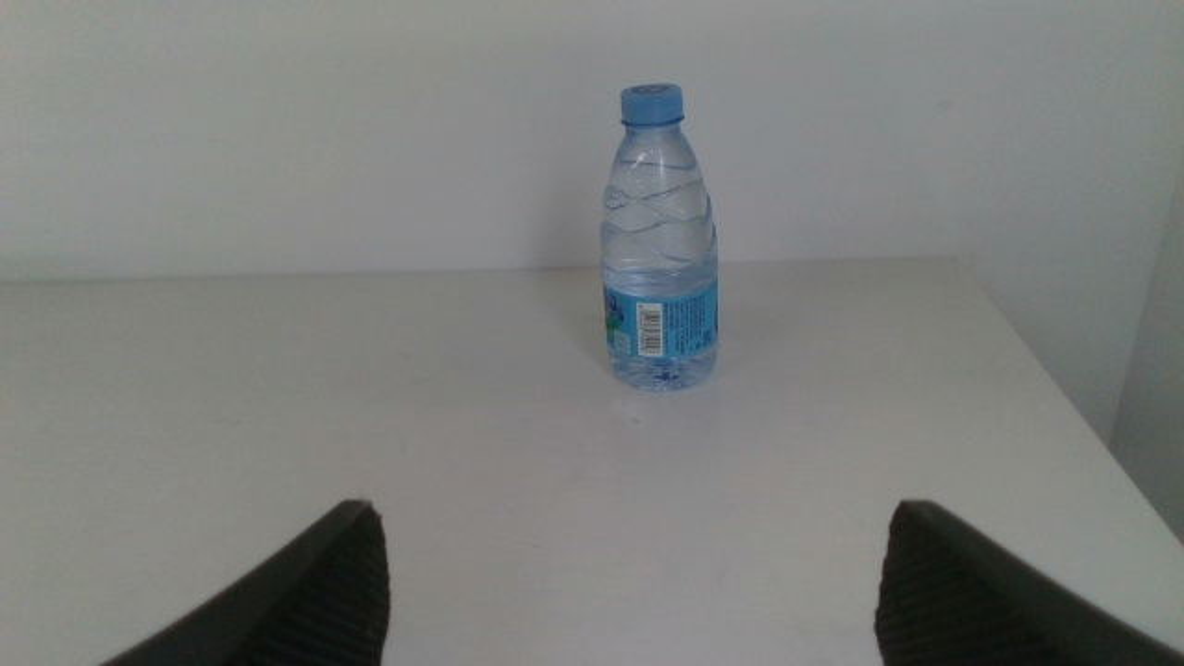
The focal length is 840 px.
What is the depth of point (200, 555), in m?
0.384
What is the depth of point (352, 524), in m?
0.105
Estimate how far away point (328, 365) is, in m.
0.539
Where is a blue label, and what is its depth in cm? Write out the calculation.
Pixel: (655, 326)
Edge pixels: (605, 324), (716, 318)
Size in pixels = √((716 − 605)² + (324 − 318)²) = 111 px
True size ≈ 6.4 cm
Distance from the camera = focal length × true size / size in pixels = 840 × 6.4 / 111 = 48.4 cm
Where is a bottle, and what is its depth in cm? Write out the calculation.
Pixel: (659, 261)
Edge pixels: (659, 84), (659, 389)
Size in pixels = 389 − 84 = 305 px
True size ≈ 17.0 cm
Distance from the camera = focal length × true size / size in pixels = 840 × 17.0 / 305 = 46.8 cm
